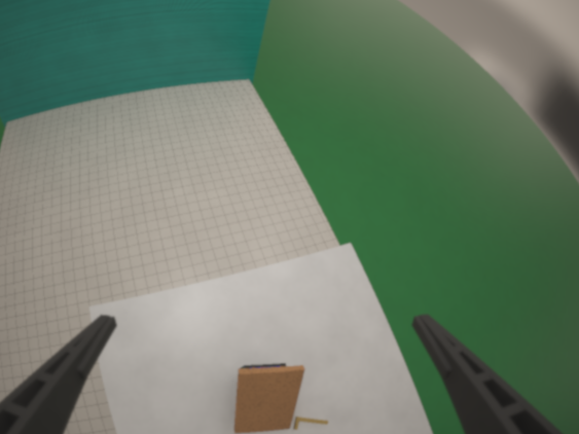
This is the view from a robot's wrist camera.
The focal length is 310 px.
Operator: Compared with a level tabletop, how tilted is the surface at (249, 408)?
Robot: 48°.
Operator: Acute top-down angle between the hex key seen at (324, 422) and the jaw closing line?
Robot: 11°.
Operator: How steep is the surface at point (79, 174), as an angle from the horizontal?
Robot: 0°.
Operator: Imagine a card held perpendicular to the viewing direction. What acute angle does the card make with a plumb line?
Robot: 54°.
